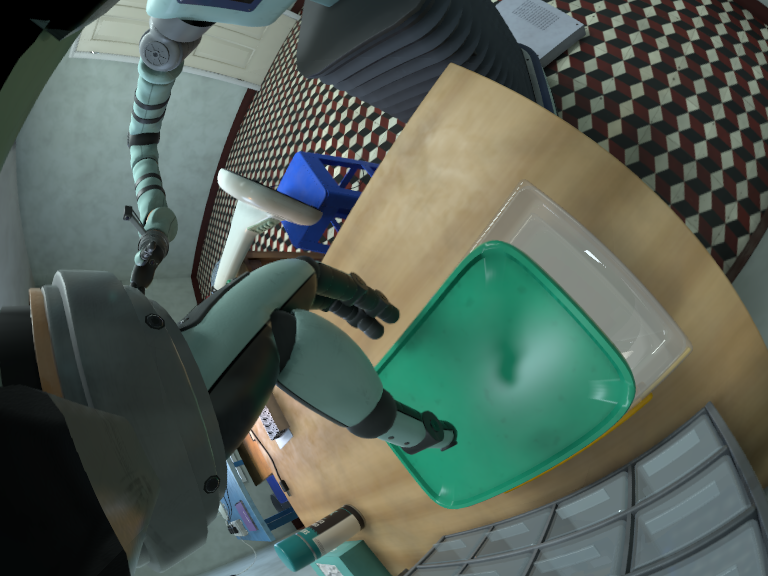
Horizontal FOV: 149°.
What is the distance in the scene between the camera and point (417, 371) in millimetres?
185

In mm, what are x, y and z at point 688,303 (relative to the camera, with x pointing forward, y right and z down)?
(157, 265, 13)

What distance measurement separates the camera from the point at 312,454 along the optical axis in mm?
538

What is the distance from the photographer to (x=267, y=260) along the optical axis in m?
1.04

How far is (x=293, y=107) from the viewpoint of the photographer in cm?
189.6

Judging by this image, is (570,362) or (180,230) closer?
(570,362)

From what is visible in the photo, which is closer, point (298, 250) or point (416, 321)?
point (416, 321)

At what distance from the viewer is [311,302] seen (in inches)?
4.05

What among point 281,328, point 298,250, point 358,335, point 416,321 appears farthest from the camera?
point 298,250

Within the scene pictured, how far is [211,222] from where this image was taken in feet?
10.52

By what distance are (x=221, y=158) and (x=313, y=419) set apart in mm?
3327

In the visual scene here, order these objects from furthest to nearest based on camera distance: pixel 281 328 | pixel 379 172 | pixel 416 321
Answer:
pixel 379 172
pixel 416 321
pixel 281 328

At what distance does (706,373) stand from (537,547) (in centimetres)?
22.4

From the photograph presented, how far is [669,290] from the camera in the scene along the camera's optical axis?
170 mm

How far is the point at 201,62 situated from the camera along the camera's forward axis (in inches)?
69.60

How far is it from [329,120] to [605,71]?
4.996 ft

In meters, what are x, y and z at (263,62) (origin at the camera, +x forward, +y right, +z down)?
(2.137, -1.190, -2.226)

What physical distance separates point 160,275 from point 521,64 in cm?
449.7

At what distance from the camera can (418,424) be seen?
0.321 feet

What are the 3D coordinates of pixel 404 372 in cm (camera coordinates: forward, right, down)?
(19.3, 1.4, 5.7)

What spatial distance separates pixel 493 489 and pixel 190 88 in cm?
337.9

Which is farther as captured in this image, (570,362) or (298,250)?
(298,250)

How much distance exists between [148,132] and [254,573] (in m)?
2.14
